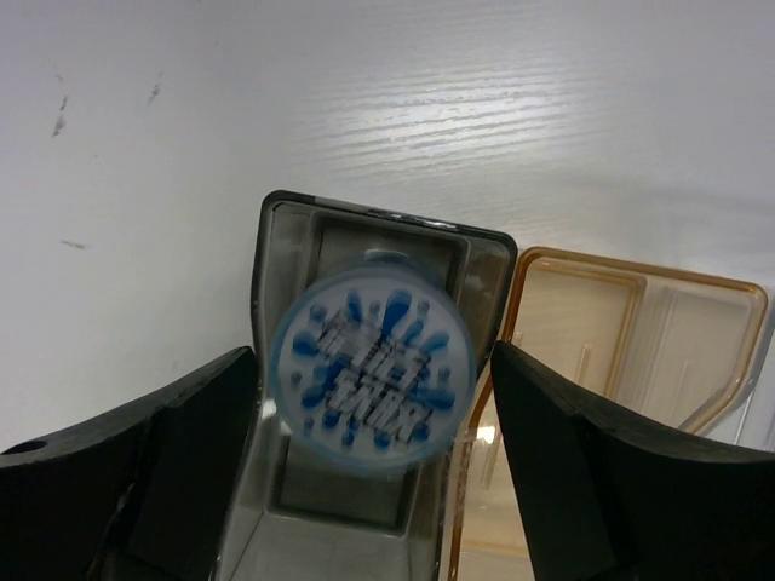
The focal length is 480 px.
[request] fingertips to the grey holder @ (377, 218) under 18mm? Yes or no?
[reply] No
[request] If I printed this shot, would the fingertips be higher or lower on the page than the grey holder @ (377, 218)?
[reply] Lower
